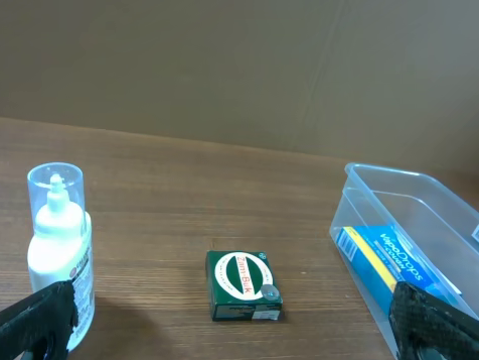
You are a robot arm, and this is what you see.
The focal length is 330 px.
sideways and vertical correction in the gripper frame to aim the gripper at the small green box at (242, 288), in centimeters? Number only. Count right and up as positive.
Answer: 0.5, -14.2
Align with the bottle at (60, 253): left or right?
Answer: left
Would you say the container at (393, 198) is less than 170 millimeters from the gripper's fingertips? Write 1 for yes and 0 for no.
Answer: 0
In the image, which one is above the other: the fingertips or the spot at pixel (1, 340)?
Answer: the fingertips
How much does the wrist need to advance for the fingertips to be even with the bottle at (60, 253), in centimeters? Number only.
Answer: 8.5
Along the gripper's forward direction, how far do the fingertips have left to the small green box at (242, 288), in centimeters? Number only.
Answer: 15.0
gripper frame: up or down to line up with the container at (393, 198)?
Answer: down
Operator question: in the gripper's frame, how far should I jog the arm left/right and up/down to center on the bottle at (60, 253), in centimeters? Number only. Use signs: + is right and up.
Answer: -10.5, -5.2
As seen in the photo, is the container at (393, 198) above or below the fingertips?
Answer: above
